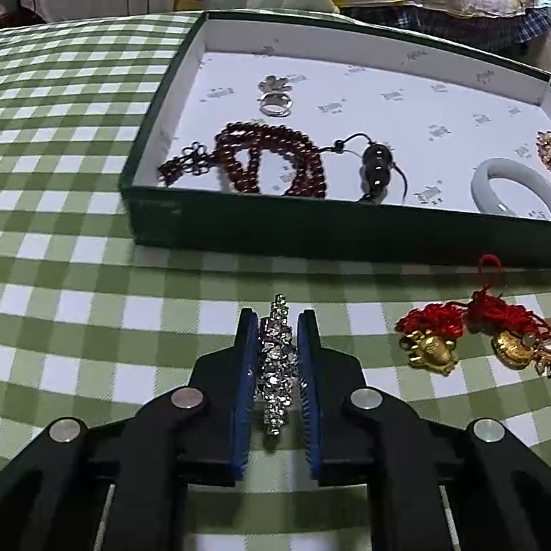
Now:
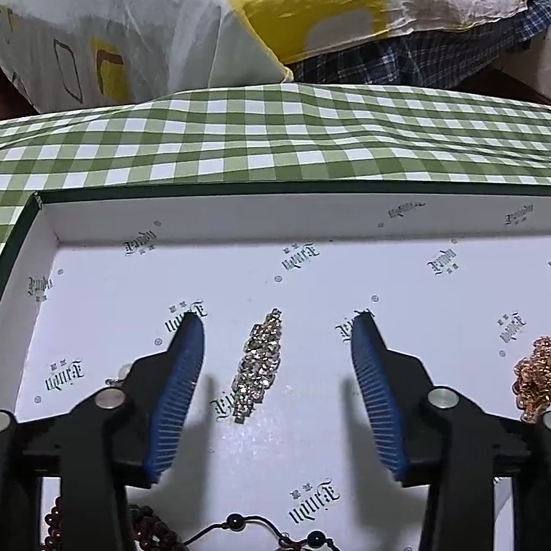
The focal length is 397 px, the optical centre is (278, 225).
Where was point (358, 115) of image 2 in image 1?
hidden
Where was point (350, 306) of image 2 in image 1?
[387, 89]
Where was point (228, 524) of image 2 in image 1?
[333, 149]
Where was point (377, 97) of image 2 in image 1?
hidden
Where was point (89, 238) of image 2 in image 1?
[228, 47]
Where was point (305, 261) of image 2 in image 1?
[360, 71]
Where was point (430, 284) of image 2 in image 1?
[431, 92]
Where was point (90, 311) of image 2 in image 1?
[235, 73]
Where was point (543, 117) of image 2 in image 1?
hidden
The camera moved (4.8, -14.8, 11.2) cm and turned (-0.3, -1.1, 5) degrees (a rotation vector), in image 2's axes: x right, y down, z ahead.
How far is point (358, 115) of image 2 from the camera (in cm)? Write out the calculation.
In image 1: hidden, so can't triangulate
Depth by eye: about 30.1 cm
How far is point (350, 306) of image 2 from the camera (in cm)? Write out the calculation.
In image 1: (387, 89)
Lens distortion: too large to triangulate
Depth by eye: about 16.8 cm
